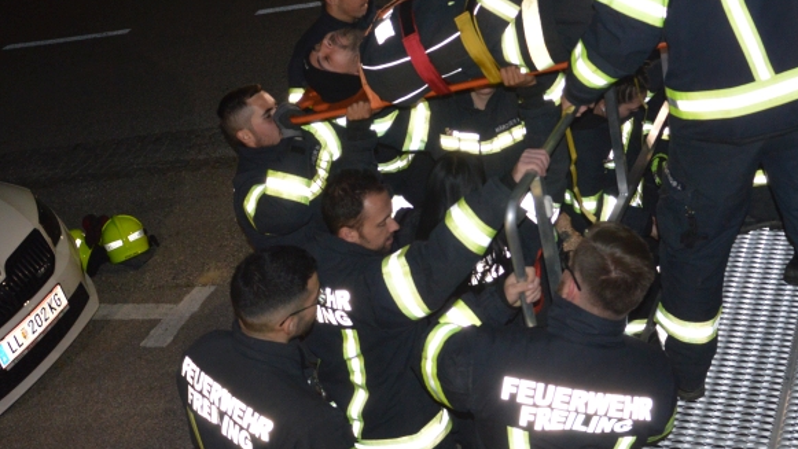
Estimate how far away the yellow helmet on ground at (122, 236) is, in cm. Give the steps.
Edge pixels: (113, 215), (132, 258)
Physical span ≈ 28.4 cm
Apparent span = sqrt((132 - 113)^2 + (258 - 215)^2) = 47 px
Focal length ≈ 1030 px
Distance from the camera = focal length * physical span / apparent span = 1030 * 28.4 / 47 = 622.4 cm
